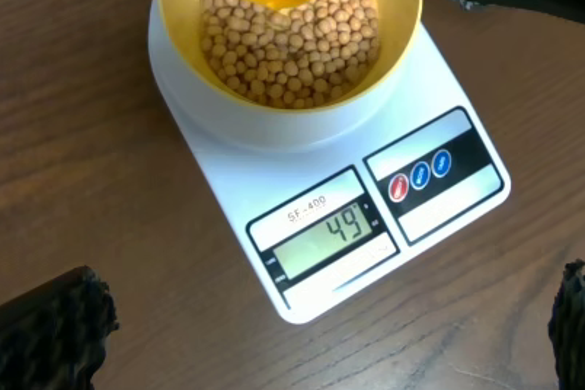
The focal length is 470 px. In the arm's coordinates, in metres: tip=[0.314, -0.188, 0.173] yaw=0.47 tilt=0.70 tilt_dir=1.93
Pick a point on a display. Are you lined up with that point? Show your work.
Display: at (331, 227)
Spot straight below the gripper: (303, 271)
Gap right in the picture ~ 0.014 m
Gap up in the picture ~ 0.023 m
Picture right, in the arm's axes = (cos(yaw), sin(yaw)) = (cos(0.47), sin(0.47)) = (0.892, 0.453)
Picture up, in the arm's axes = (-sin(yaw), cos(yaw)) = (-0.453, 0.892)
Move = gap right * picture right + gap up * picture up = 0.014 * (0.892, 0.453) + 0.023 * (-0.453, 0.892) = (0.002, 0.027) m
New position = tip + move = (0.314, -0.188) + (0.002, 0.027) = (0.316, -0.161) m
Length of the move = sqrt(0.002**2 + 0.027**2) = 0.027 m
Lined up (within 0.02 m)? 0.027 >= 0.02, so no
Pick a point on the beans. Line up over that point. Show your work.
Beans: at (296, 40)
Spot straight below the gripper: (303, 271)
Gap right in the picture ~ -0.008 m
Gap up in the picture ~ 0.113 m
Picture right, in the arm's axes = (cos(yaw), sin(yaw)) = (cos(0.47), sin(0.47)) = (0.892, 0.453)
Picture up, in the arm's axes = (-sin(yaw), cos(yaw)) = (-0.453, 0.892)
Move = gap right * picture right + gap up * picture up = -0.008 * (0.892, 0.453) + 0.113 * (-0.453, 0.892) = (-0.058, 0.097) m
New position = tip + move = (0.314, -0.188) + (-0.058, 0.097) = (0.256, -0.091) m
Length of the move = sqrt((-0.058)**2 + 0.097**2) = 0.113 m
Lined up before moving (within 0.02 m)? 0.113 >= 0.02, so no
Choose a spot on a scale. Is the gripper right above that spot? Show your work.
Scale: at (301, 157)
Spot straight below the gripper: (303, 271)
Gap right in the picture ~ -0.002 m
Gap up in the picture ~ 0.059 m
Picture right, in the arm's axes = (cos(yaw), sin(yaw)) = (cos(0.47), sin(0.47)) = (0.892, 0.453)
Picture up, in the arm's axes = (-sin(yaw), cos(yaw)) = (-0.453, 0.892)
Move = gap right * picture right + gap up * picture up = -0.002 * (0.892, 0.453) + 0.059 * (-0.453, 0.892) = (-0.029, 0.052) m
New position = tip + move = (0.314, -0.188) + (-0.029, 0.052) = (0.285, -0.136) m
Length of the move = sqrt((-0.029)**2 + 0.052**2) = 0.060 m
Lined up (within 0.02 m)? 0.060 >= 0.02, so no
